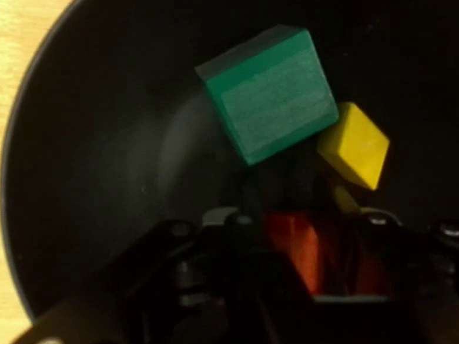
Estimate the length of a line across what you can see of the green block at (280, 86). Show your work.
Real size ≈ 3.9 cm
Endpoints: (220, 118), (321, 66)
Size in pixels = √((321 − 220)² + (118 − 66)²) = 114 px
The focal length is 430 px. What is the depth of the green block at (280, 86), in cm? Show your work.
Depth = focal length × real size ÷ size in pixels = 430 × 3.9 ÷ 114 = 14.7 cm
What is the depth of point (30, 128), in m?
0.129
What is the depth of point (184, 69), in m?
0.174
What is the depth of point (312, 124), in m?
0.156
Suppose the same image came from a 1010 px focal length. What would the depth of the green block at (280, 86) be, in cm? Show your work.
Depth = focal length × real size ÷ size in pixels = 1010 × 3.9 ÷ 114 = 34.6 cm
